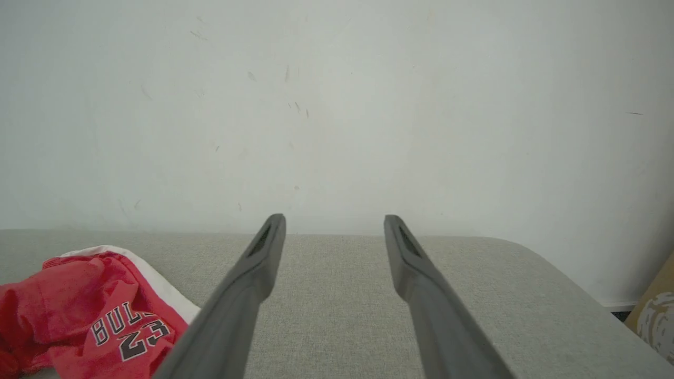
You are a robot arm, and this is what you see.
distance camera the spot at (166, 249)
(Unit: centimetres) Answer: 38.8 centimetres
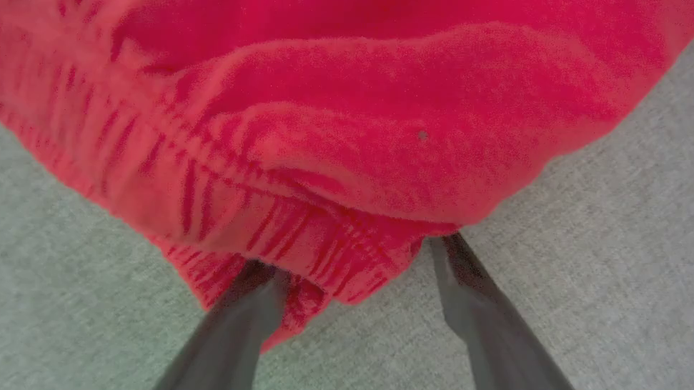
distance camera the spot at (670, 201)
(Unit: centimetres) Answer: 10.0 centimetres
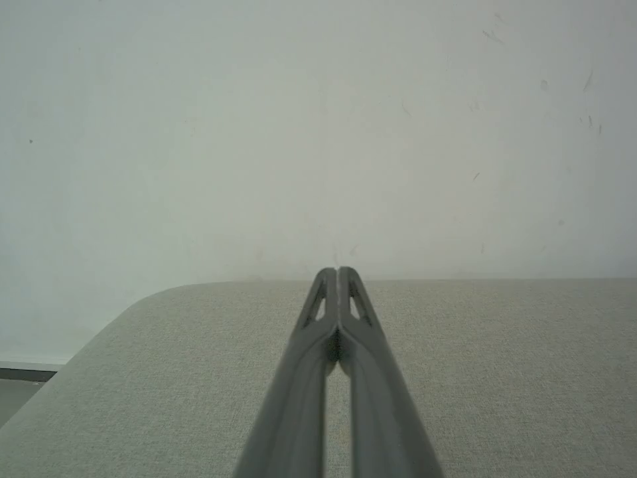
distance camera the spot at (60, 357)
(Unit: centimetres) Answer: 80.4 centimetres
